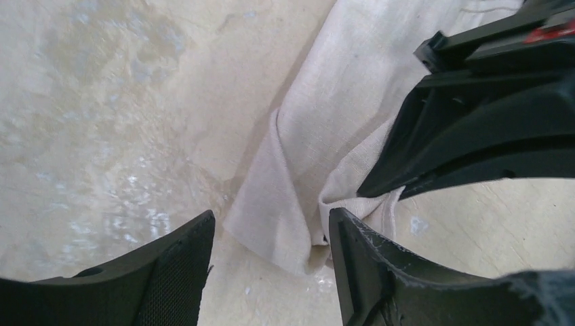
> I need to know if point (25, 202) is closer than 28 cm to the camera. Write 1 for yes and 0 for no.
1
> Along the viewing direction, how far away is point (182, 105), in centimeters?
The camera is 20.9 cm from point (182, 105).
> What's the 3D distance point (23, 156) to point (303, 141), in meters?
It's about 0.191 m.
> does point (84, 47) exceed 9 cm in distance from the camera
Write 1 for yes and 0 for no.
1
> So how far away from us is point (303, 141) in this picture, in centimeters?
I'd say 22.2 cm.
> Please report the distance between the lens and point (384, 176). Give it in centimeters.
17.9 cm.
